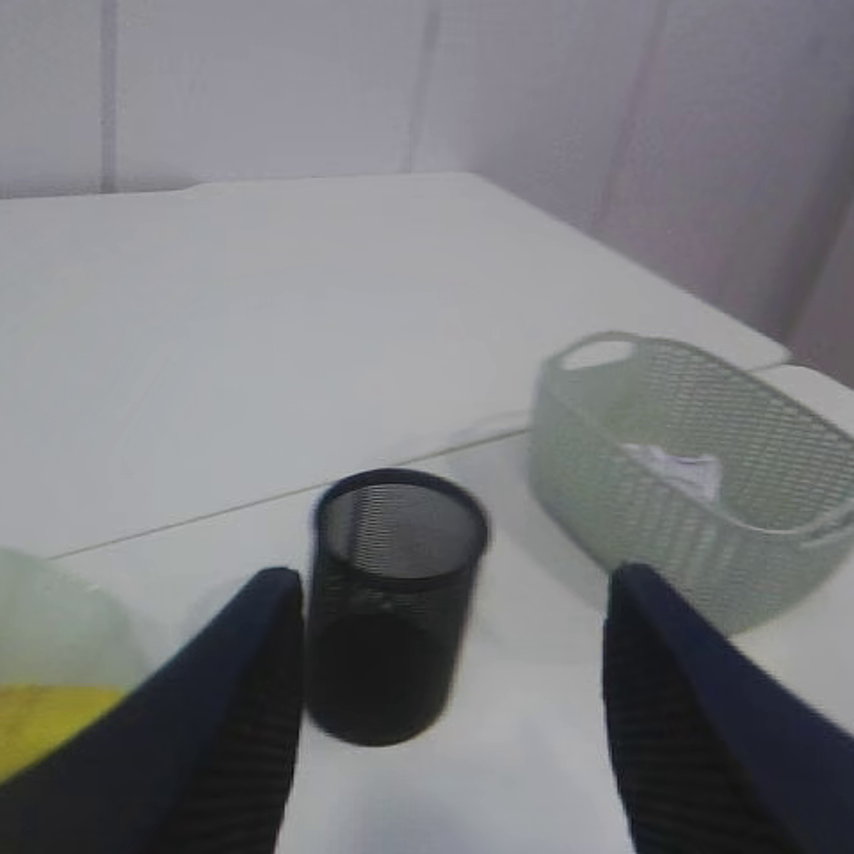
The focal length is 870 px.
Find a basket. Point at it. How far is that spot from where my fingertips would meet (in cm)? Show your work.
Where the fingertips would meet: at (455, 628), depth ≈ 12.0 cm
Basket: at (805, 490), depth ≈ 57.6 cm
Ahead = object depth − fingertip depth = 57.6 − 12.0 = 45.6 cm
Right of the fingertips ≈ 23.7 cm
Down from the fingertips ≈ 2.9 cm
Straight-line distance = √(ahead² + right² + down²) = √(45.6² + 23.7² + 2.9²) = 51.5 cm
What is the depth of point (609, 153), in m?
1.449
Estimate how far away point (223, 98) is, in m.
1.027
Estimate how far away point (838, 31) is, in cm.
160.7
